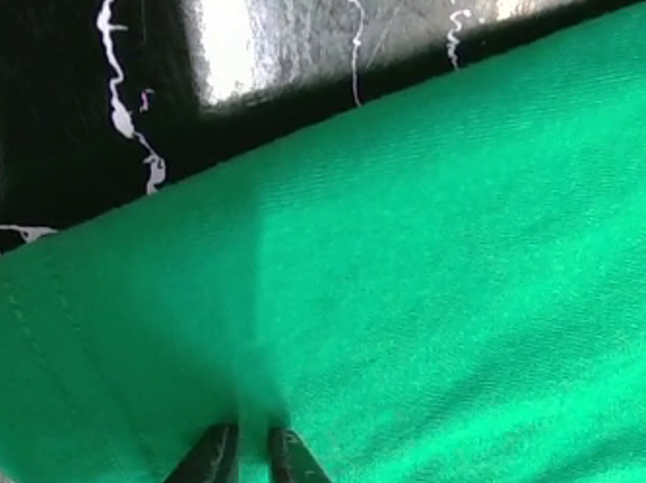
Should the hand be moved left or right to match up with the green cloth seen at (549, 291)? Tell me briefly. Right, as far as I can tell.
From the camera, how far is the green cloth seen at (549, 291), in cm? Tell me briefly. Approximately 14cm.
